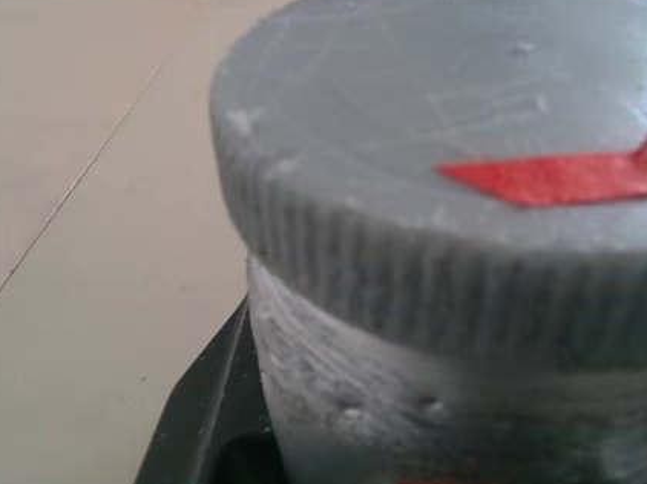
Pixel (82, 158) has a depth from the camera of 374mm.
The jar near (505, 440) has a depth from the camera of 56mm.
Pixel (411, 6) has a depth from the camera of 65mm.
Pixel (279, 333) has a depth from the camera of 58mm.
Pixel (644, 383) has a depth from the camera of 54mm.
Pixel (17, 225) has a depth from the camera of 326mm.
